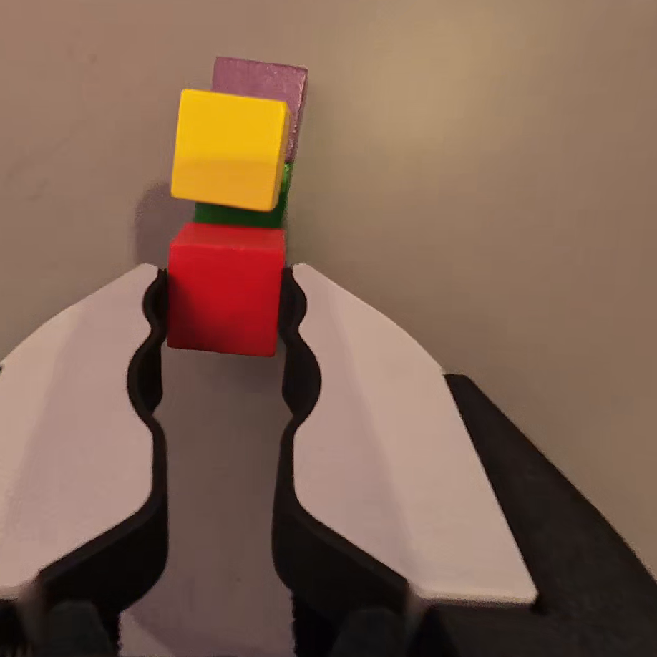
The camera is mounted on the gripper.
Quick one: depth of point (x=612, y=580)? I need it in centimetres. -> 7.3 centimetres from the camera.
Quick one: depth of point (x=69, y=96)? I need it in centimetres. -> 17.1 centimetres from the camera.
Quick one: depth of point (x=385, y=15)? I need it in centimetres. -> 17.1 centimetres from the camera.
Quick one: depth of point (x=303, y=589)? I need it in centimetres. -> 7.7 centimetres from the camera.
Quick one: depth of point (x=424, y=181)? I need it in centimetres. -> 18.5 centimetres from the camera.
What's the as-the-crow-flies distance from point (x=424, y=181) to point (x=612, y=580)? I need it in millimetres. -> That's roughly 135 millimetres.
